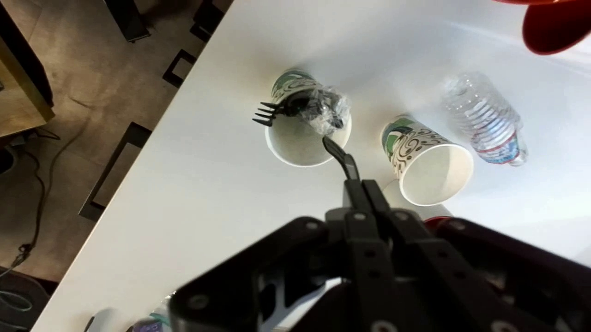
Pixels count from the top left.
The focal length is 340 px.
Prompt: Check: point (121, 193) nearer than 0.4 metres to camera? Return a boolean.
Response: false

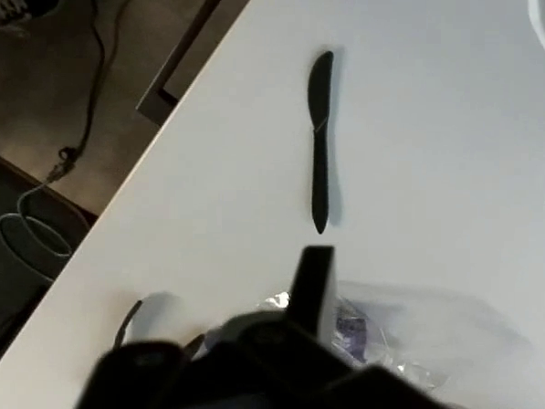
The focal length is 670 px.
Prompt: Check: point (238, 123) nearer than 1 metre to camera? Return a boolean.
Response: true

